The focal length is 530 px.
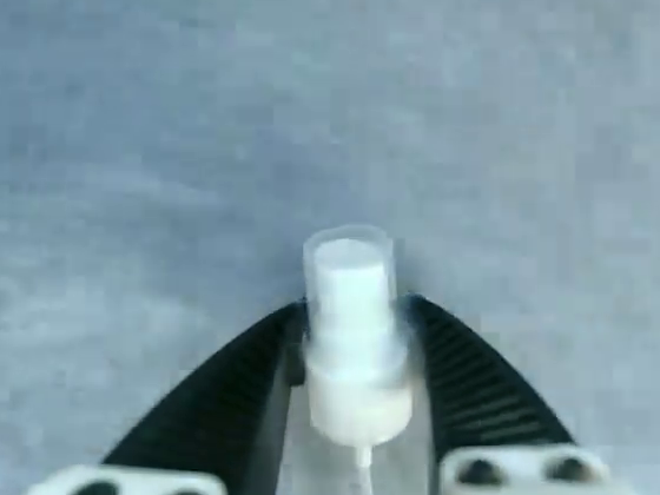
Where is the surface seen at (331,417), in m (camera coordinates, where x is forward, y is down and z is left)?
(0.123, 0.039, 0.000)

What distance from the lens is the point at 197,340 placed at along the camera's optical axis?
0.402 ft

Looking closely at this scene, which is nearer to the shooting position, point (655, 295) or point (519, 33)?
point (519, 33)

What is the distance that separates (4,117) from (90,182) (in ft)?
0.06

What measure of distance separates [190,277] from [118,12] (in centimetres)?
5.2

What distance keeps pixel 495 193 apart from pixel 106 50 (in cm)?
7.3

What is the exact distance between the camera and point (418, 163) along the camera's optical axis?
3.84 inches

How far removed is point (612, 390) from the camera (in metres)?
0.13

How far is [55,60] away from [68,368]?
0.07 meters

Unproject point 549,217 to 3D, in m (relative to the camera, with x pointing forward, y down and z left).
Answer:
(0.103, -0.006, -0.043)

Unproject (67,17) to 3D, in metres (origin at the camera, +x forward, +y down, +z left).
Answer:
(0.087, -0.037, 0.042)

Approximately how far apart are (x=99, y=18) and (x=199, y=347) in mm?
70

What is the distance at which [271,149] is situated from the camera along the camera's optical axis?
0.10 meters

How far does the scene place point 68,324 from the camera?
0.12 meters

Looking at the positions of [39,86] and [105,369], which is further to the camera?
[105,369]

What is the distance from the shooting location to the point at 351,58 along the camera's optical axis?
0.09 metres

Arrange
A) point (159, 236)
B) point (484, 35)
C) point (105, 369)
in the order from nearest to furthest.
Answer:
point (484, 35)
point (159, 236)
point (105, 369)

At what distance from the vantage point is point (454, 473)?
76mm

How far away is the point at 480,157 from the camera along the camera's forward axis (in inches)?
3.81

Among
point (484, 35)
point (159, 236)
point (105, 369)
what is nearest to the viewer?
point (484, 35)

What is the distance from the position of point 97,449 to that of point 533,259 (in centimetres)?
12.0

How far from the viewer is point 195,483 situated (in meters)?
0.08

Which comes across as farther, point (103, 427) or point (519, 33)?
point (103, 427)
